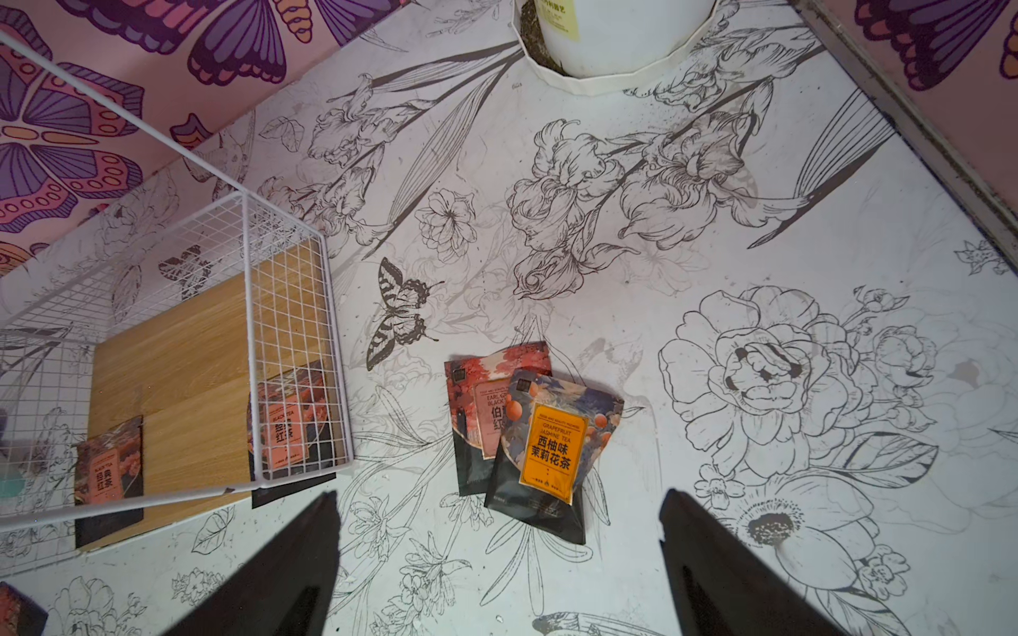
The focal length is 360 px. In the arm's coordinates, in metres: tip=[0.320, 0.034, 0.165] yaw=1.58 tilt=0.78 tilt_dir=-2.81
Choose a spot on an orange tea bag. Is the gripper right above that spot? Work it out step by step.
Orange tea bag: at (552, 445)
Where the gripper would land: (567, 460)
Offset right in the picture ≈ -0.010 m
Offset up in the picture ≈ 0.008 m
Picture right, in the arm's axes = (cos(yaw), sin(yaw)) = (cos(1.58), sin(1.58)) = (-0.009, 1.000)
Picture up, in the arm's axes = (-sin(yaw), cos(yaw)) = (-1.000, -0.009)
Move = offset right · picture right + offset up · picture up = -0.010 · (-0.009, 1.000) + 0.008 · (-1.000, -0.009) = (-0.008, -0.010) m
Goal = tip + move = (0.320, 0.034) + (-0.008, -0.010) = (0.312, 0.024) m
Distance to move = √((-0.008)² + (-0.010)²) = 0.013 m
Lined up (within 0.02 m)? 0.013 < 0.02, so yes
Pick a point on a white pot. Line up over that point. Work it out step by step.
White pot: at (611, 40)
Where the gripper would land: (567, 460)
Offset right in the picture ≈ 0.044 m
Offset up in the picture ≈ 0.261 m
Picture right, in the arm's axes = (cos(yaw), sin(yaw)) = (cos(1.58), sin(1.58)) = (-0.009, 1.000)
Picture up, in the arm's axes = (-sin(yaw), cos(yaw)) = (-1.000, -0.009)
Move = offset right · picture right + offset up · picture up = 0.044 · (-0.009, 1.000) + 0.261 · (-1.000, -0.009) = (-0.261, 0.042) m
Goal = tip + move = (0.320, 0.034) + (-0.261, 0.042) = (0.059, 0.076) m
Distance to move = √((-0.261)² + 0.042²) = 0.264 m
Lined up already (within 0.02 m)? 0.264 ≥ 0.02, so no
